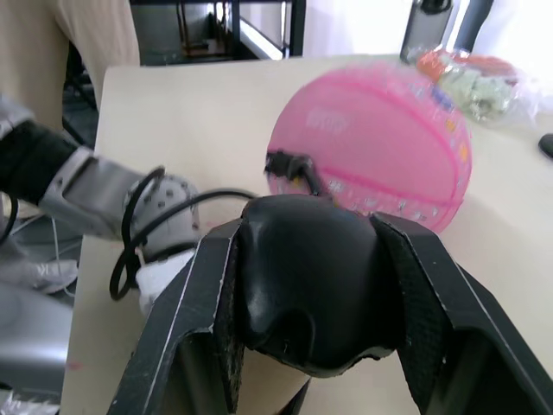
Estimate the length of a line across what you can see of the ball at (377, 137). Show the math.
Actual span ≈ 15.5 cm
Endpoints: (308, 84), (461, 201)
Span in the image = √((461 - 308)² + (201 - 84)²) = 193 px
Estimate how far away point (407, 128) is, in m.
0.235
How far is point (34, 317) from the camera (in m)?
0.391
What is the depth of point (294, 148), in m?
0.258
